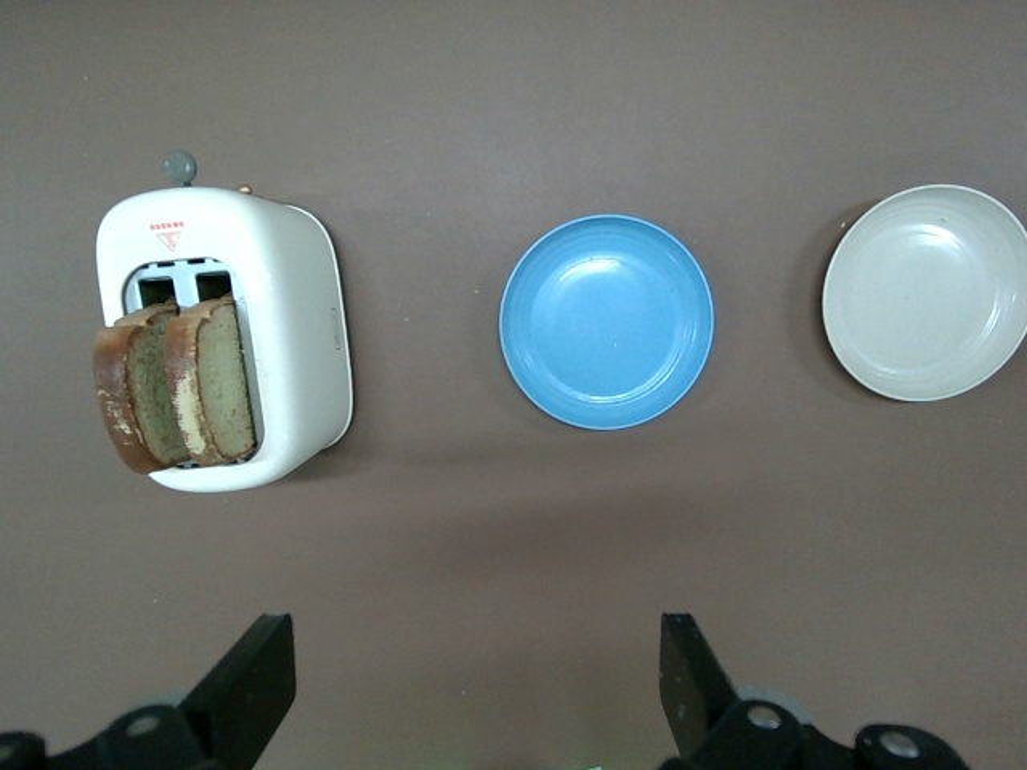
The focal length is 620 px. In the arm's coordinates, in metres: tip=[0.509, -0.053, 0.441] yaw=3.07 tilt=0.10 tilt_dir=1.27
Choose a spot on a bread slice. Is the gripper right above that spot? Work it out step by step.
Bread slice: pixel (130, 376)
Where the gripper would land: (518, 371)
Error right in the picture ≈ -0.237 m
Error up in the picture ≈ 0.034 m
Picture right, in the arm's axes = (cos(yaw), sin(yaw)) = (cos(3.07), sin(3.07)) = (-0.997, 0.072)
Picture up, in the arm's axes = (-sin(yaw), cos(yaw)) = (-0.072, -0.997)
Move = error right * picture right + error up * picture up = -0.237 * (-0.997, 0.072) + 0.034 * (-0.072, -0.997) = (0.234, -0.051) m
New position = tip + move = (0.509, -0.053) + (0.234, -0.051) = (0.743, -0.104) m
Distance to move = sqrt(0.234^2 + (-0.051)^2) = 0.239 m
Lined up (within 0.02 m)? 0.239 >= 0.02, so no
